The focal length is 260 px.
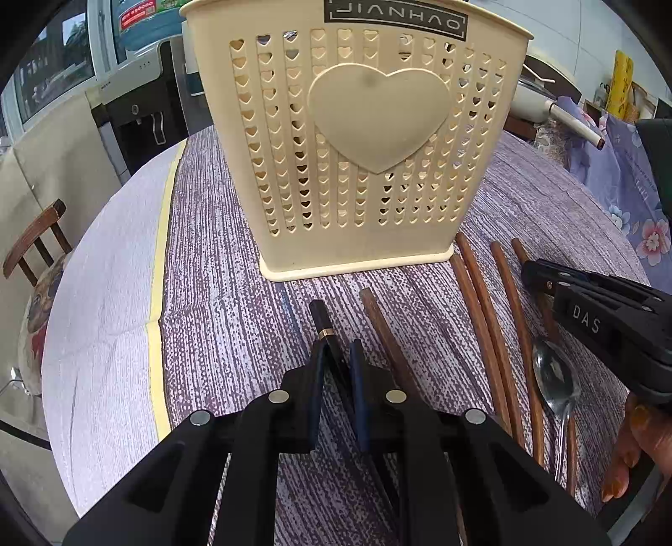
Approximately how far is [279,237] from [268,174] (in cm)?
4.0

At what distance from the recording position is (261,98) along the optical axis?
0.230ft

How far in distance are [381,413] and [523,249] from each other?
182 millimetres

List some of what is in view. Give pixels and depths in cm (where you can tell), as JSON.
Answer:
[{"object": "wooden chair", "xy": [38, 234]}, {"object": "metal spoon", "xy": [552, 378]}, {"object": "cream plastic utensil holder", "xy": [378, 167], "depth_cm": 10.3}, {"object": "black chopstick", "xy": [321, 318], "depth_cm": 13.8}]

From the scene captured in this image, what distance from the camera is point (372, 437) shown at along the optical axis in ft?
0.205

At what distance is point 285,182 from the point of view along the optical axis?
0.104m

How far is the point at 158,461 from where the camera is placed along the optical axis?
0.042 meters

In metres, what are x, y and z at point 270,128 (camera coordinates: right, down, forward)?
(-0.025, -0.057, 0.082)

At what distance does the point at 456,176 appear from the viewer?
11.2 cm

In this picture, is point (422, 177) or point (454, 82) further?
point (422, 177)

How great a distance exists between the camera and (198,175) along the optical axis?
9.57 inches

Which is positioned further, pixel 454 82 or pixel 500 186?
pixel 500 186

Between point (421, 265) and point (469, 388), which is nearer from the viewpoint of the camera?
point (469, 388)

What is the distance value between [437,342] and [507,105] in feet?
0.418

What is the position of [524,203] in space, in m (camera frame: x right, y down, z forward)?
(0.203, -0.086, 0.215)

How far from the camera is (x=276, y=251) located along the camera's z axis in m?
0.140

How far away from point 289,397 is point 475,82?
0.138m

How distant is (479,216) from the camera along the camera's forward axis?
0.637 feet
